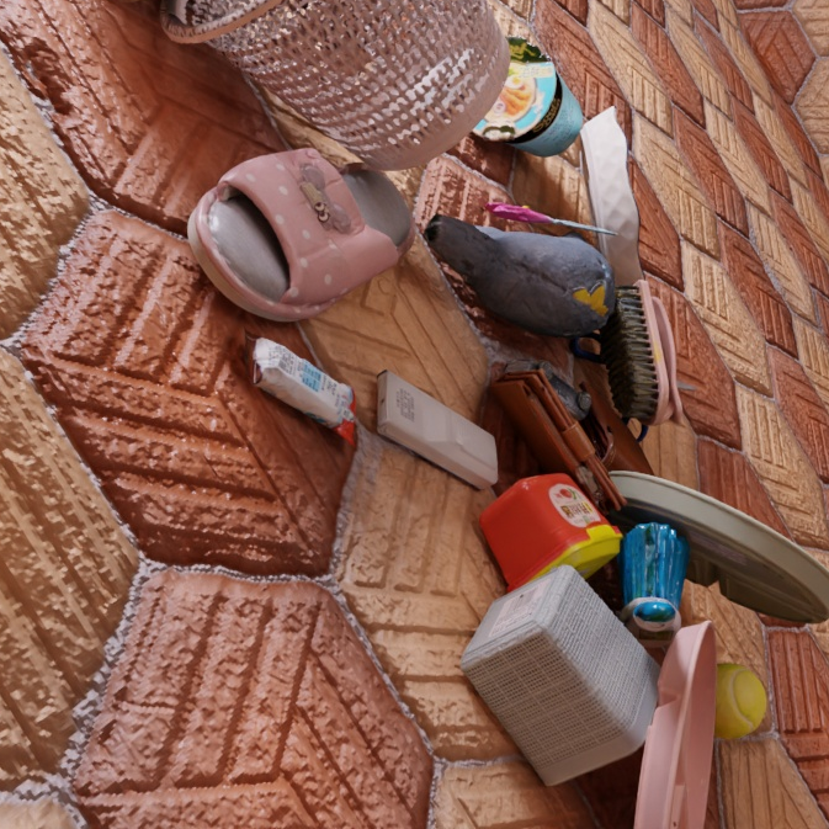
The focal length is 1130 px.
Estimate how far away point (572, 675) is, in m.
0.74
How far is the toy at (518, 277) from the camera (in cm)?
104.5
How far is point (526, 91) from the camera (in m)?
1.14
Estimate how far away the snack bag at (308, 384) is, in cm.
73.8
